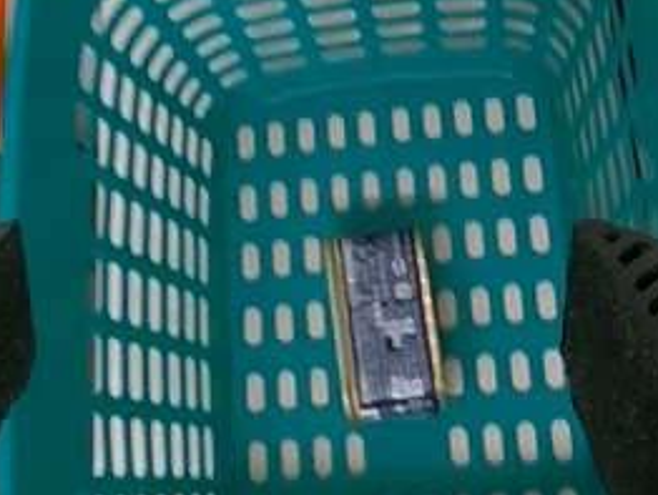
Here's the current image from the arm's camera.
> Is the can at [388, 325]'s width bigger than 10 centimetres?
No
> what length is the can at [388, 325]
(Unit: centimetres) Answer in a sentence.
From one end to the other, the can at [388, 325] is roughly 9.2 centimetres.
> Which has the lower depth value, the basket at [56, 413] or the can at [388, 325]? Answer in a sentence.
Looking at the basket at [56, 413] and the can at [388, 325], what sits nearer the lens is the basket.
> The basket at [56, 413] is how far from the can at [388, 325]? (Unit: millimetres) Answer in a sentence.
The vector from the can at [388, 325] to the basket at [56, 413] has a length of 174 millimetres.
